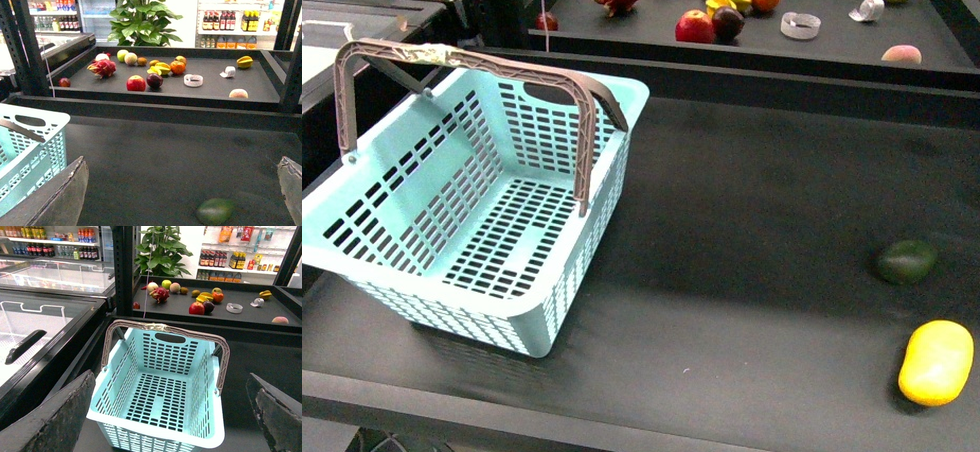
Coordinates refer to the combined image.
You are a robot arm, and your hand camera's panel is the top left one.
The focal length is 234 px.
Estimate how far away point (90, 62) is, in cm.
151.0
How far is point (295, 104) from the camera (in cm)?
81.4
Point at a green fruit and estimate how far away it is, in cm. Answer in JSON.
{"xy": [215, 211], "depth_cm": 53.3}
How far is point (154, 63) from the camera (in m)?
1.378
